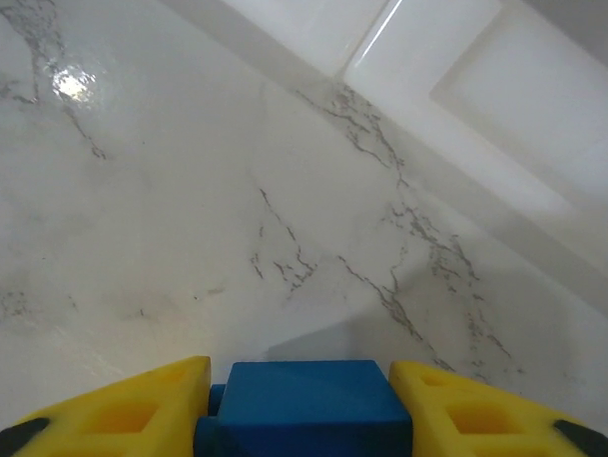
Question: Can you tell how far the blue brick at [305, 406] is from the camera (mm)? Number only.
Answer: 82

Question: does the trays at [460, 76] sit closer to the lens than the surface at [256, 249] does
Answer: Yes.

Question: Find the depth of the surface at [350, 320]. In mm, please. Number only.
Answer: 110

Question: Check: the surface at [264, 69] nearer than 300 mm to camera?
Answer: Yes.

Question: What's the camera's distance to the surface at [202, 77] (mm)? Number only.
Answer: 103

